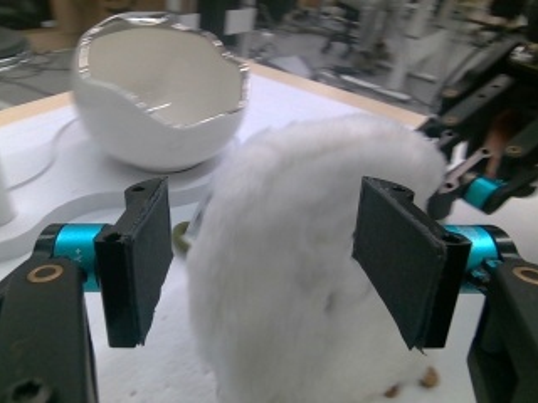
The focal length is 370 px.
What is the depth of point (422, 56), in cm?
272.8
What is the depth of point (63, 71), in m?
2.197
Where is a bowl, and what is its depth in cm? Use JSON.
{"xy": [157, 101], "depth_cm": 34.4}
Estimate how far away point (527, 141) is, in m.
0.175
